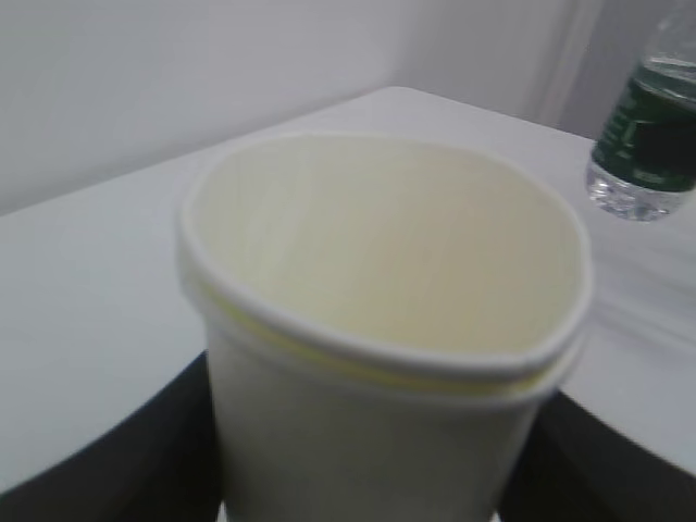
distance from camera to the surface at x=140, y=40? I need it in cm. Round it.
=> Roughly 40 centimeters.
What is the distance between the camera and the surface at x=183, y=115? I need it in cm. Round it.
=> Roughly 47 centimeters.
Give me the difference in range between the surface at x=337, y=37 and the surface at x=607, y=252, the first being farther. I need it in cm. Round it.
=> Roughly 19 centimeters.
Which one is less deep in the scene, the surface at x=550, y=134 or the surface at x=71, y=310?
=> The surface at x=71, y=310.
Distance from the surface at x=71, y=310 to the surface at x=183, y=115? I need it in cm. Round it.
=> Roughly 23 centimeters.
How far does the surface at x=230, y=71 lie from the point of view of this shot? I need it in cm. Round it.
=> Roughly 49 centimeters.
Measure how far the surface at x=140, y=40 and the surface at x=550, y=134 are from each other. I need it in cm. Round it.
=> Roughly 47 centimeters.
